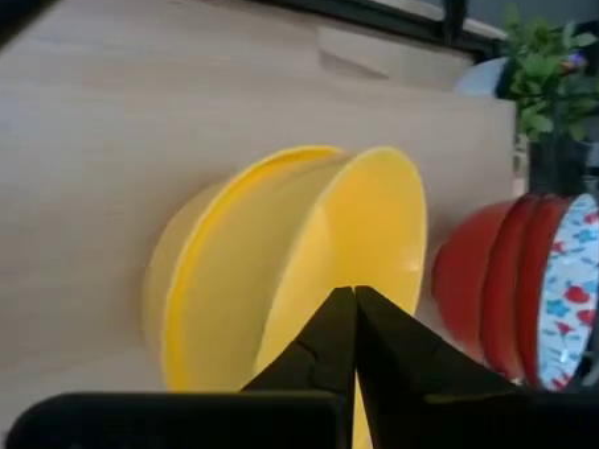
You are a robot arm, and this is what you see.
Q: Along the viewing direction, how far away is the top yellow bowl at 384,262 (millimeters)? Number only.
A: 190
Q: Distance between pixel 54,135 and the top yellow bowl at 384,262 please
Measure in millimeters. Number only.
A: 133
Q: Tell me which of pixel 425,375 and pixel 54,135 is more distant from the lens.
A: pixel 54,135
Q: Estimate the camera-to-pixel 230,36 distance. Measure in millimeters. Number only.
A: 326
